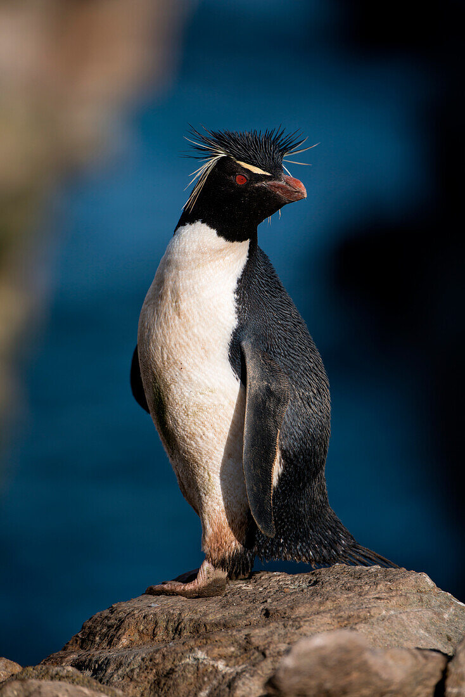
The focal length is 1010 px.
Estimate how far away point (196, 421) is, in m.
1.037
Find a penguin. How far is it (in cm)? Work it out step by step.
Pixel: (239, 372)
Endpoints: (215, 132), (249, 571)
Span in pixels = sqrt((249 - 215)**2 + (571 - 132)**2) = 440 px
Physical span ~ 46.0 cm
Distance = focal length * physical span / span in pixels = 1010 * 46.0 / 440 = 105.6 cm
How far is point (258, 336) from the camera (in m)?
1.059
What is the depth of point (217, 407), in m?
1.034
